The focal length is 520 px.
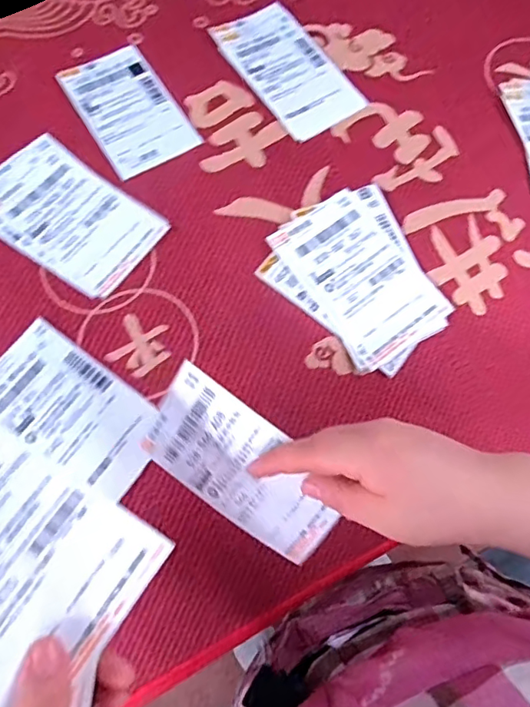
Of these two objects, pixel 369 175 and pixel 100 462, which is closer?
pixel 100 462

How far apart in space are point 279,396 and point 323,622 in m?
0.20

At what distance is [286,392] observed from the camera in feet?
1.24

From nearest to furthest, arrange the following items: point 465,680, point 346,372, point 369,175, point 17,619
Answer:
1. point 465,680
2. point 17,619
3. point 346,372
4. point 369,175

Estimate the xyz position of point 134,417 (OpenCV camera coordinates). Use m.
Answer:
(-0.091, 0.045, 0.359)

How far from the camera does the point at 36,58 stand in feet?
1.51

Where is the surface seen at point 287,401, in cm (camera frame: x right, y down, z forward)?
(1.6, 3.5, 37.5)

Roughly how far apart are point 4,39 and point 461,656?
0.58 m

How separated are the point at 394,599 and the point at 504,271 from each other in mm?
285

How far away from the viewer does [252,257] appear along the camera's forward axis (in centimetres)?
40.1

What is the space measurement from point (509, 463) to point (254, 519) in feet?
0.51

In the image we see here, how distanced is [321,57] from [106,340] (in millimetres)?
323

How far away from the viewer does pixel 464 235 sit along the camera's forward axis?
41.6cm

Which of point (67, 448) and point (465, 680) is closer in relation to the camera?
point (465, 680)

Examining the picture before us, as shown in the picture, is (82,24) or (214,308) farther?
(82,24)

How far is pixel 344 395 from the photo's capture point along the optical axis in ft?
1.26

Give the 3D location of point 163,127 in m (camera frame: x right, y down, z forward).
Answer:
(-0.087, -0.193, 0.442)

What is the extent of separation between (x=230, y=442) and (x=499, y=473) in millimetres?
153

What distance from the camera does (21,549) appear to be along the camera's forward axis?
0.787ft

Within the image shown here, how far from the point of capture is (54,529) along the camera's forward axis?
248 millimetres

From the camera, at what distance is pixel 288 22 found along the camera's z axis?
1.580 ft

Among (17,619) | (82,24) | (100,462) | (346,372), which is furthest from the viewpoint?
(82,24)

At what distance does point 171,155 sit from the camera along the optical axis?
433 millimetres
